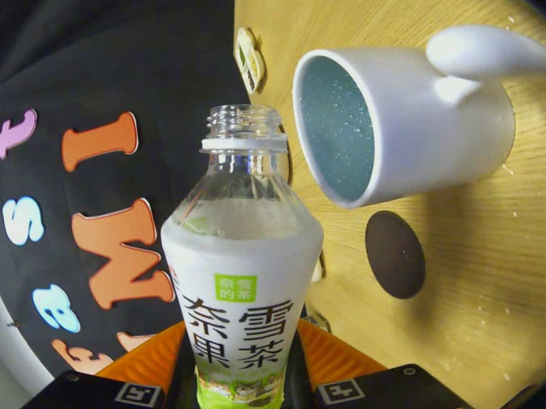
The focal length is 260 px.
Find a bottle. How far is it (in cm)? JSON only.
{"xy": [242, 233], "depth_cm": 7.8}
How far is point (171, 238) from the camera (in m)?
0.082
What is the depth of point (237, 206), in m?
0.083
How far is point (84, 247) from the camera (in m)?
0.733
